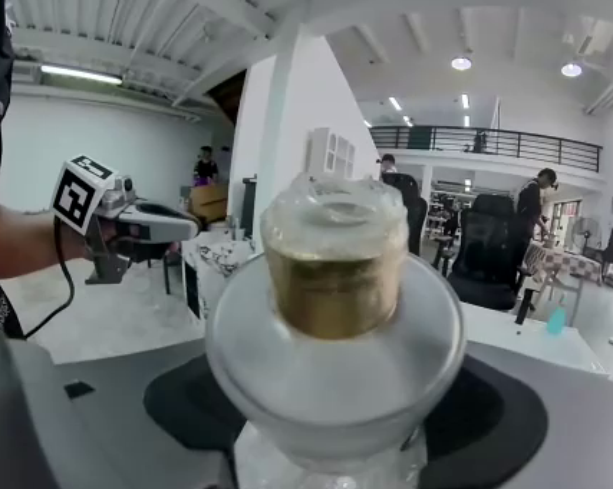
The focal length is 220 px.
What is the distance between pixel (442, 168) and pixel (485, 286), measured point to point? Answer in centimeters. Answer: 618
What is the distance between pixel (493, 76) and pixel (451, 171), measured point to point? Answer in centimeters. Answer: 348
What is the distance between pixel (518, 85) and pixel (139, 181), measured point to point? Answer in centimeters. Answer: 1021
In this picture, how far from the camera is pixel (451, 171)? Answer in centimeters. Answer: 588
What's the range from the camera to pixel (485, 70)? Answer in centimeters. Answer: 413
For pixel (518, 85) and pixel (485, 286), which is farther from the camera? Answer: pixel (518, 85)
Estimate the camera's range to pixel (493, 76). Answer in centimeters. Answer: 406
Is pixel (442, 168) nearer to the point the photo was taken from than pixel (139, 181)? Return a boolean. Answer: False
